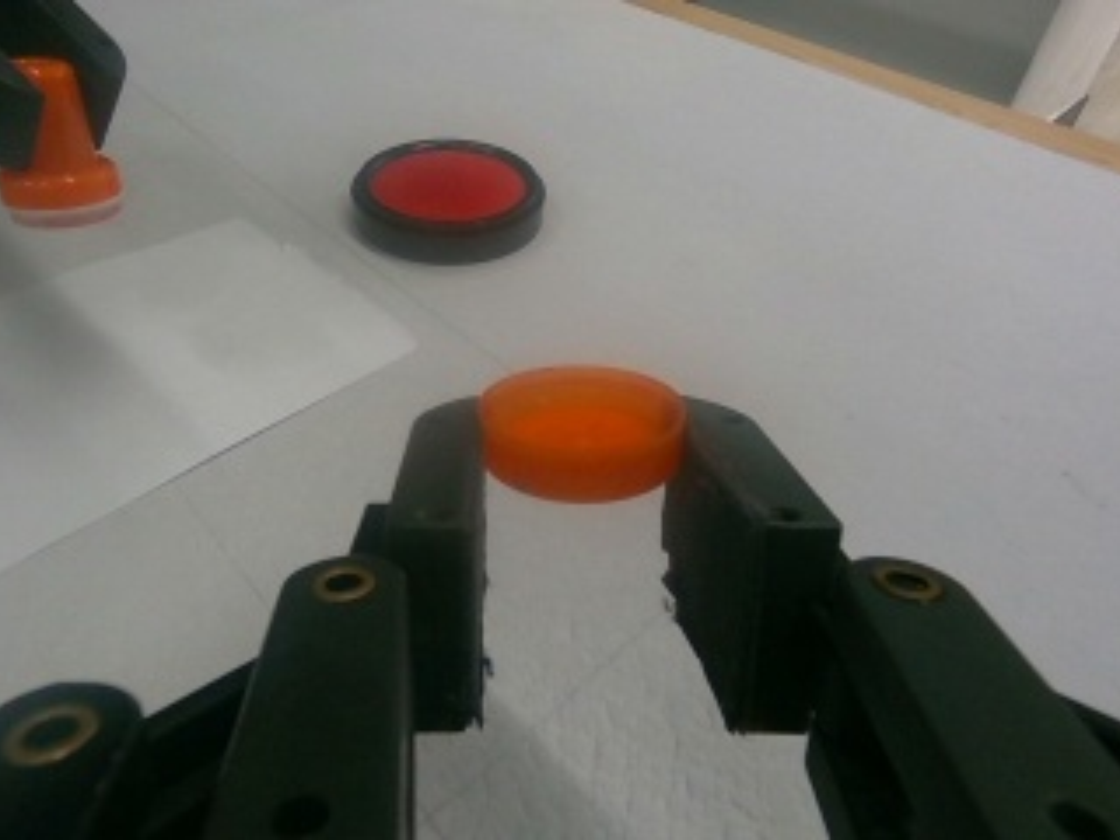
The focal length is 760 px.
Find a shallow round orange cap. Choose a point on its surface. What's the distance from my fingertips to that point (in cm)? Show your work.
Where the fingertips would meet: at (570, 463), depth ~ 11.2 cm
Shallow round orange cap: at (617, 404), depth ~ 10.7 cm
Forward = object depth - fingertip depth = 10.7 - 11.2 = -0.5 cm
Right of the fingertips ~ 0.6 cm
Down from the fingertips ~ -0.9 cm
Total distance = sqrt(forward**2 + right**2 + down**2) = sqrt((-0.5)**2 + 0.6**2 + (-0.9)**2) = 1.2 cm
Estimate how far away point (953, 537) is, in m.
0.182
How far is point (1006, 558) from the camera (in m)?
0.178
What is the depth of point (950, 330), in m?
0.243
